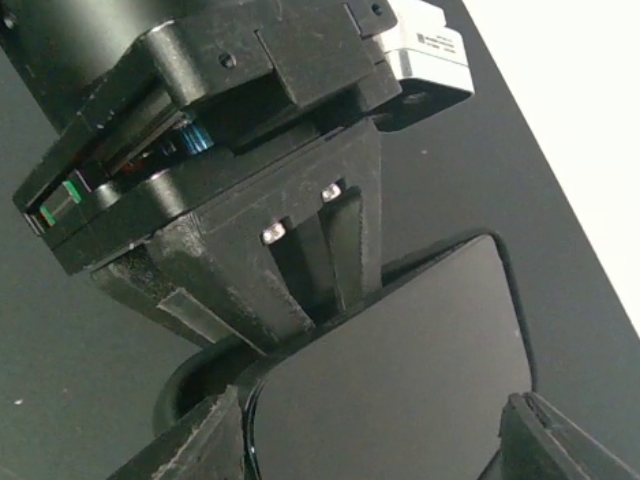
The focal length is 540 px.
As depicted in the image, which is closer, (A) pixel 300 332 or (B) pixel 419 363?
(A) pixel 300 332

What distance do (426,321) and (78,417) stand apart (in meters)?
0.25

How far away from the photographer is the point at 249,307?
0.11m

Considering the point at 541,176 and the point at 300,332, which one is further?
the point at 541,176

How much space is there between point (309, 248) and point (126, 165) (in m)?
0.06

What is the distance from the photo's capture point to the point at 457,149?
556 mm

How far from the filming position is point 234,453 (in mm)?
88

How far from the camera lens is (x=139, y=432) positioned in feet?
1.07

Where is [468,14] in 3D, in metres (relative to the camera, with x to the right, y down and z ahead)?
(0.195, -0.296, 0.682)

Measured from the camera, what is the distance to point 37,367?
32.0cm

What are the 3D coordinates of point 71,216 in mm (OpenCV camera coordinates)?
(-58, -6, 129)

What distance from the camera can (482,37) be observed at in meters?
0.67

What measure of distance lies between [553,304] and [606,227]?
0.13 metres

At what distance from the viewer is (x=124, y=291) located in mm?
144

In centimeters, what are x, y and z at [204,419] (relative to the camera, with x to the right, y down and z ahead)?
(-1.7, 2.7, 8.1)

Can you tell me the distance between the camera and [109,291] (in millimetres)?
145

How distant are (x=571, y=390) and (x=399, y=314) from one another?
417 millimetres

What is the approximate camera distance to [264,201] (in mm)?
114

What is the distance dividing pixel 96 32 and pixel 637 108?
56.3 centimetres

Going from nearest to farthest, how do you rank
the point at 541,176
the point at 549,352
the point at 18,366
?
the point at 18,366 < the point at 549,352 < the point at 541,176

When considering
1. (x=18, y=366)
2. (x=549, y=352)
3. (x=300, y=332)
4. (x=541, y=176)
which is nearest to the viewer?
(x=300, y=332)

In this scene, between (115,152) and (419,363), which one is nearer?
(115,152)

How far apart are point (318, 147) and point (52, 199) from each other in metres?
0.07
